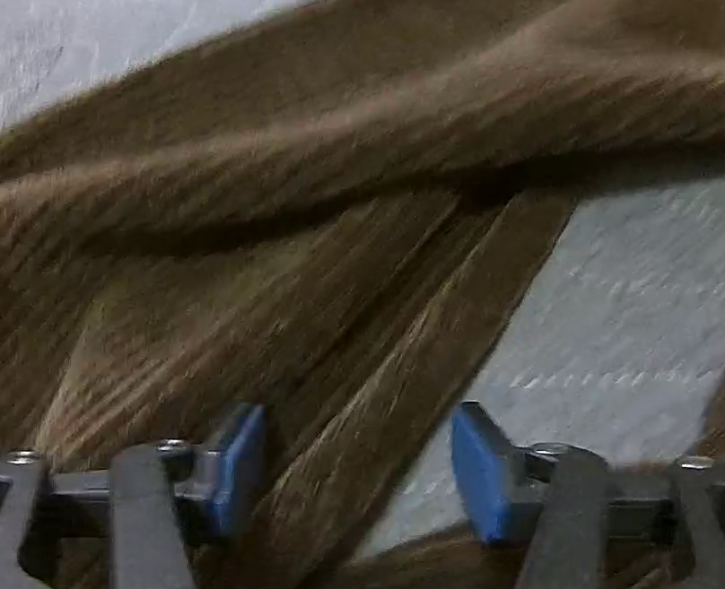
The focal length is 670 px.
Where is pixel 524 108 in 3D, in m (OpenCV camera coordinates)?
(0.053, -0.060, 0.214)

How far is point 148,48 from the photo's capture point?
28.6 cm

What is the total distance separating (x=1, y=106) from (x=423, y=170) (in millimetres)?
199

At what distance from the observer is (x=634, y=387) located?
0.626 feet

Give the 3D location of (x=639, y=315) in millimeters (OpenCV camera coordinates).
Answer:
(87, 7, 204)

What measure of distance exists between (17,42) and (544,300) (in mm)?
279

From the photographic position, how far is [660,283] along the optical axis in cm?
21.1

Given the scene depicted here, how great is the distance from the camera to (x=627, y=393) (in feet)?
0.622

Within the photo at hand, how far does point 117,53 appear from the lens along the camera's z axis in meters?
0.285

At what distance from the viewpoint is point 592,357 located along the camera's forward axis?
195 millimetres

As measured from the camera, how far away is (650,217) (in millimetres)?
225

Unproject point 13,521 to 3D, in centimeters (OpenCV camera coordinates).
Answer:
(-4.5, 3.0, 7.8)

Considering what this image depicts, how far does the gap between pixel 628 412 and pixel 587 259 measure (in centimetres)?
5.4

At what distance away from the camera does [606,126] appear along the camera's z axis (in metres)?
0.219

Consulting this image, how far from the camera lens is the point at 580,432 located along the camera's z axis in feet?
0.598
